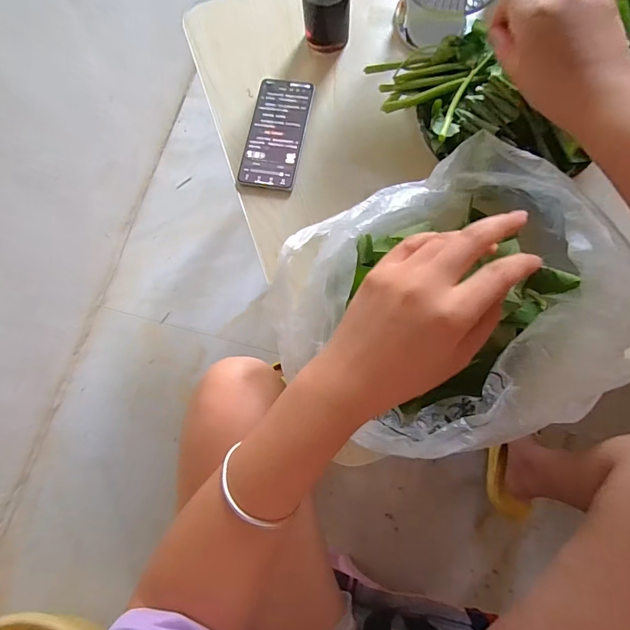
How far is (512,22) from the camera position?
303 millimetres

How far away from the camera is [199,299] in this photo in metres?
0.94

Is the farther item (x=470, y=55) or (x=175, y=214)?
(x=175, y=214)

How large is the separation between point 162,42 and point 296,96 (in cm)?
68.0

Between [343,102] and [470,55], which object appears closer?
[470,55]

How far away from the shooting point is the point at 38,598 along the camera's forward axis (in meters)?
0.75

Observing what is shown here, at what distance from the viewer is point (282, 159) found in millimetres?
516

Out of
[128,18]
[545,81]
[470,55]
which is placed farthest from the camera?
[128,18]

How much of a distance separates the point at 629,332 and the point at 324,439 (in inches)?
9.33

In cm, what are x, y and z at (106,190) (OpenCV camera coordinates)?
(-46.0, -27.4, 88.2)

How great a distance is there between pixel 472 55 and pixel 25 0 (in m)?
0.71

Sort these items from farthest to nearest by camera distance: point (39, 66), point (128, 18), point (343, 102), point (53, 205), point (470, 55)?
point (128, 18) → point (53, 205) → point (39, 66) → point (343, 102) → point (470, 55)

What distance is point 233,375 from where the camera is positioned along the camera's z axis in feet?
1.18

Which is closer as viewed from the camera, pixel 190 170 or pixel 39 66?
pixel 39 66

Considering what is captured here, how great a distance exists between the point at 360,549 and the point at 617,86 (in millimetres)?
802

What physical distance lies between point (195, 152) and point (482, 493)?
3.403 ft

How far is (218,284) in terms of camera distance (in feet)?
3.09

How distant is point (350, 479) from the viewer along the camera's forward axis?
811 millimetres

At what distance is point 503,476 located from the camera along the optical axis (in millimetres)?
753

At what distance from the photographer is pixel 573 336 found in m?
0.31

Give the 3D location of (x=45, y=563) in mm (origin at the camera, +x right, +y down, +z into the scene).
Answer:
(-522, 482, 776)

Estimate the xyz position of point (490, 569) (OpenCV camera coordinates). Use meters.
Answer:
(0.336, 0.487, 0.765)

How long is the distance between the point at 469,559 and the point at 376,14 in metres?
0.95
